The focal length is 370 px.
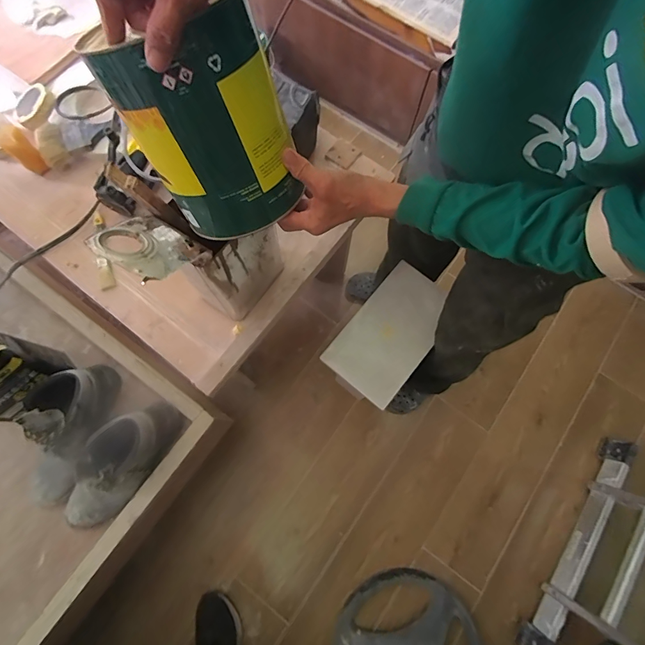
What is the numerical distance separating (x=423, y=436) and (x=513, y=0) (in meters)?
1.172

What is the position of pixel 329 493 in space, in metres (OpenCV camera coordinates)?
(0.022, 0.517, 1.130)

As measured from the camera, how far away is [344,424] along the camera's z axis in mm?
1201

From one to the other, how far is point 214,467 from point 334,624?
56.4 cm

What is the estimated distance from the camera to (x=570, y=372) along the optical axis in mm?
1278

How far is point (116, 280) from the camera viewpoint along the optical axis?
0.745 meters

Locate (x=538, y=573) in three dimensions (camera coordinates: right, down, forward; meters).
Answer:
(0.621, 0.723, 1.073)

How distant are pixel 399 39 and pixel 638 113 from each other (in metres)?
1.141

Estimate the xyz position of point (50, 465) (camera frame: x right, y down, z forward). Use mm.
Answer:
(-566, 298, 778)

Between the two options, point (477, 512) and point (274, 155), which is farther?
point (477, 512)

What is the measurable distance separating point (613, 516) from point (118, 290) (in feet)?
4.752

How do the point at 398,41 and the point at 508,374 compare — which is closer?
the point at 398,41

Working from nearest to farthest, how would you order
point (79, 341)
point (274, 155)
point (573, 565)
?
1. point (274, 155)
2. point (79, 341)
3. point (573, 565)

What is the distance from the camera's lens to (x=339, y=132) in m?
1.503

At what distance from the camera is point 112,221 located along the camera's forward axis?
2.567 ft

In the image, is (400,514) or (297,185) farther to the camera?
(400,514)

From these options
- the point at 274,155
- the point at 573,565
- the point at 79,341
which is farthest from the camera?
the point at 573,565

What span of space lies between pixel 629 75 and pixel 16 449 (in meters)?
1.122

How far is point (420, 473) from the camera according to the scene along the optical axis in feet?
3.885

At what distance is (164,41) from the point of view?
280 mm

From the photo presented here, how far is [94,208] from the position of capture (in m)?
0.778

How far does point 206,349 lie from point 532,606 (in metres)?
1.154

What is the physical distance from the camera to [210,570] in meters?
1.099
